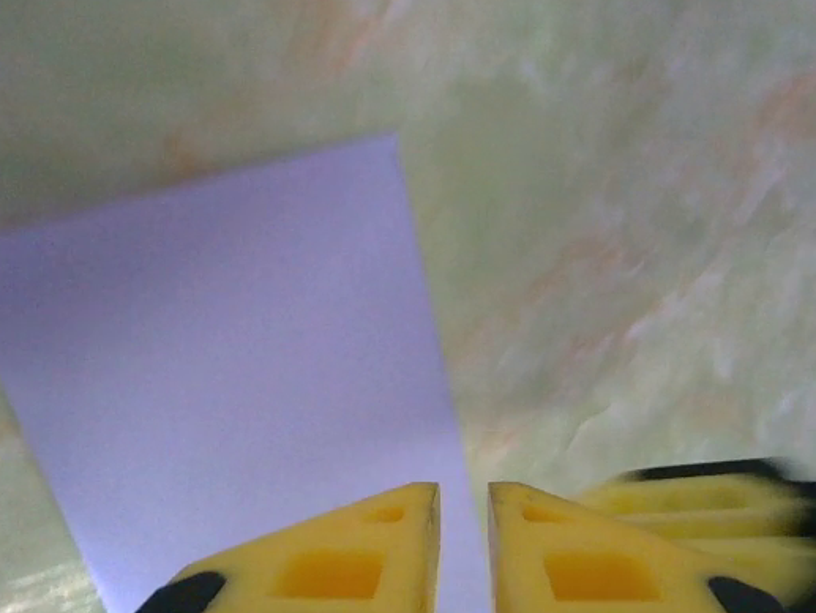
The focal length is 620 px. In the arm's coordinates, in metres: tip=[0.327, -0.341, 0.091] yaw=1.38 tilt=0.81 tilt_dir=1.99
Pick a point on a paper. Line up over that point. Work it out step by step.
Paper: pixel (235, 327)
Where the gripper would land: (270, 381)
Offset right in the picture ~ -0.008 m
Offset up in the picture ~ 0.015 m
Picture right, in the arm's axes = (cos(yaw), sin(yaw)) = (cos(1.38), sin(1.38)) = (0.190, 0.982)
Picture up, in the arm's axes = (-sin(yaw), cos(yaw)) = (-0.982, 0.190)
Move = offset right * picture right + offset up * picture up = -0.008 * (0.190, 0.982) + 0.015 * (-0.982, 0.190) = (-0.016, -0.005) m
New position = tip + move = (0.327, -0.341) + (-0.016, -0.005) = (0.311, -0.346) m
Distance to move = sqrt((-0.016)**2 + (-0.005)**2) = 0.017 m
Already lined up (within 0.02 m)? 0.017 < 0.02, so yes
